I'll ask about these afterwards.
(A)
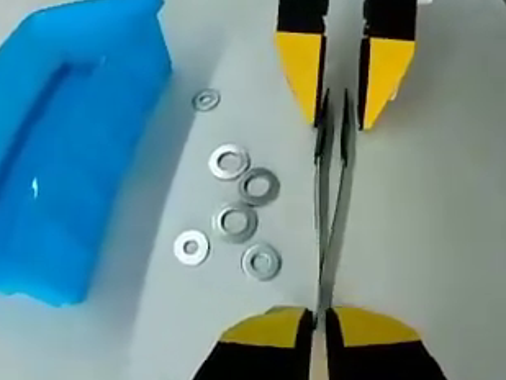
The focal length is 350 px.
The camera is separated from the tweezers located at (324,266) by 0.13 m.
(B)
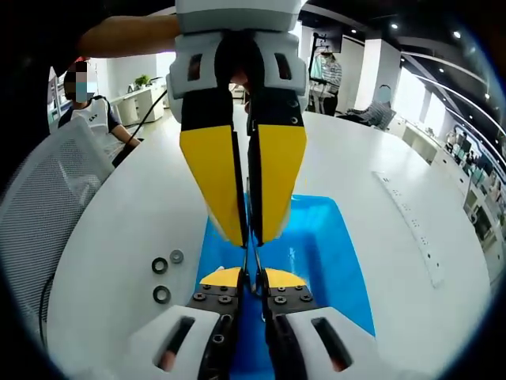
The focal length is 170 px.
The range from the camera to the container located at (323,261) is 0.15 m.
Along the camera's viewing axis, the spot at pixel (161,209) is 0.20 m out.
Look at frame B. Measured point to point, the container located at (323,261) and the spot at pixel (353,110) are 2.42 m apart.
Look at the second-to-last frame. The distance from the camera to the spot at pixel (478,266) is 0.12 m.
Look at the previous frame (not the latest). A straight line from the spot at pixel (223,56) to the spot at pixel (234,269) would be 0.13 m long.
